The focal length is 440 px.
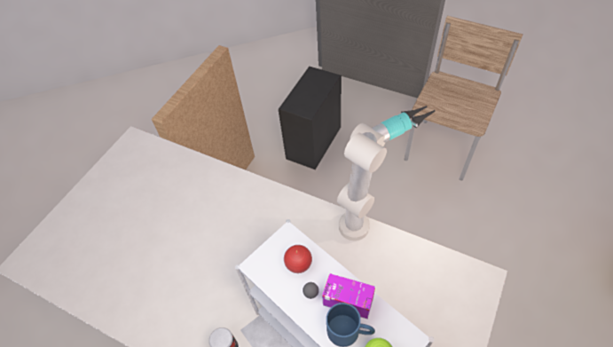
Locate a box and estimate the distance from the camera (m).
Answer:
(349, 294), 1.064 m

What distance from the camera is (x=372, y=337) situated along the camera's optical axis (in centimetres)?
106.9

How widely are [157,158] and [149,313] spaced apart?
70.0 centimetres

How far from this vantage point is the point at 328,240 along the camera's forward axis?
65.03 inches

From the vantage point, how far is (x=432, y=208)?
2.779m

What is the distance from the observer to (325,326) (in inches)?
43.01

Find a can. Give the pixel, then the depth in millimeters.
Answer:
(223,343), 1340 millimeters

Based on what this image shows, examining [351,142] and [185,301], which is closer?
[351,142]

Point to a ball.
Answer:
(310,290)

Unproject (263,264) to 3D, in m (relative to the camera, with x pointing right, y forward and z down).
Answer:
(-0.119, 1.201, 0.249)

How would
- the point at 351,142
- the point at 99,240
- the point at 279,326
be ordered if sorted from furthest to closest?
the point at 99,240, the point at 279,326, the point at 351,142

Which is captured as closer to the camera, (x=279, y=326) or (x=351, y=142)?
(x=351, y=142)

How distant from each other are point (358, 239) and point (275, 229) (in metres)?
0.320

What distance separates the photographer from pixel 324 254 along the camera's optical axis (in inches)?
47.63

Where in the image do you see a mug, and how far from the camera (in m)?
(345, 325), 1.087 m

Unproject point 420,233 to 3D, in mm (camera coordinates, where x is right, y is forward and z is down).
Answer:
(690, 2677, 367)

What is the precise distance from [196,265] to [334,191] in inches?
55.97

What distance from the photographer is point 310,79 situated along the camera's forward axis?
111.02 inches

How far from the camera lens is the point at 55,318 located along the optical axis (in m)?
2.492

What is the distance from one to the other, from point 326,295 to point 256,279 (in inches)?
8.44

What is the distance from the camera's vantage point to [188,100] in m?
2.202
